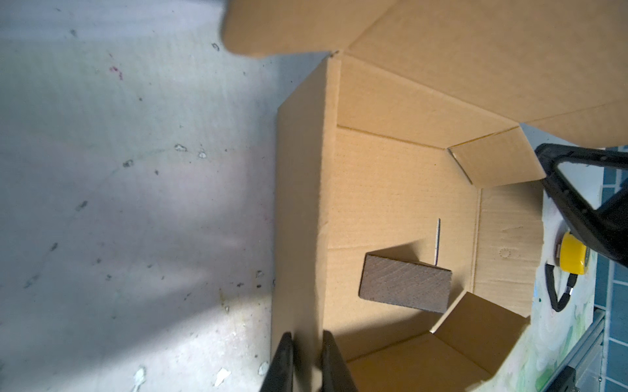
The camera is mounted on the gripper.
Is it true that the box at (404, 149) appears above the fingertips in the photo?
yes

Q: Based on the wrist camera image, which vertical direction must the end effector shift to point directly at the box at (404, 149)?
up

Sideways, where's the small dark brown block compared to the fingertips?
right by 72 mm

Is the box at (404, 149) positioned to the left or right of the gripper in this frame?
right

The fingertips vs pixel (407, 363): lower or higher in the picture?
higher

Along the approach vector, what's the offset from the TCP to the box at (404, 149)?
approximately 101 mm

